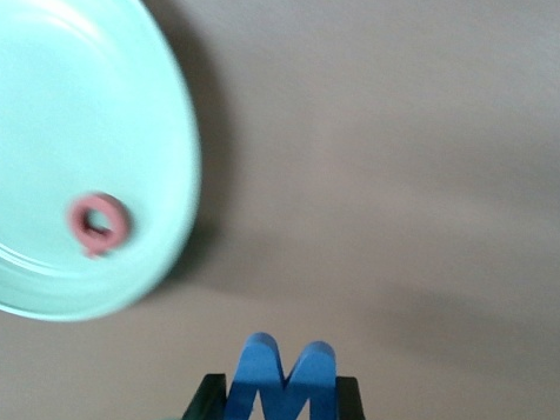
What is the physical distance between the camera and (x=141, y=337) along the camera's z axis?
285 mm

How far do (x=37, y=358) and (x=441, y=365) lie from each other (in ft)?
0.861

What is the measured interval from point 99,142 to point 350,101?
0.131 meters

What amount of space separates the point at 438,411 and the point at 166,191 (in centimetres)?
20.0

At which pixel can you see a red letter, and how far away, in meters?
(101,224), 0.257 meters

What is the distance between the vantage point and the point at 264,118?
0.747ft

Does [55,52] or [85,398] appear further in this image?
[85,398]

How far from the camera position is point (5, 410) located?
0.330 metres

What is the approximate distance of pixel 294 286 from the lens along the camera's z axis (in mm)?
252

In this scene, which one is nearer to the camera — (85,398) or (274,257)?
(274,257)

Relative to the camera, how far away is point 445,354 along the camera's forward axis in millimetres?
246

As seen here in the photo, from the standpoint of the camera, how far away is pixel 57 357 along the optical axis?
30.5 cm

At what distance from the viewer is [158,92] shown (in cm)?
22.6

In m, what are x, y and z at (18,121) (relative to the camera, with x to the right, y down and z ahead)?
(-0.138, -0.046, 0.252)

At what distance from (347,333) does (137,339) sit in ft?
0.435

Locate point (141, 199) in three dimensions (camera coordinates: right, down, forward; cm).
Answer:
(-7.3, -0.5, 24.9)

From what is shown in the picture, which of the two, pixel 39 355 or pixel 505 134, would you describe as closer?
pixel 505 134

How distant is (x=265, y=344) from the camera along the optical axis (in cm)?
14.2
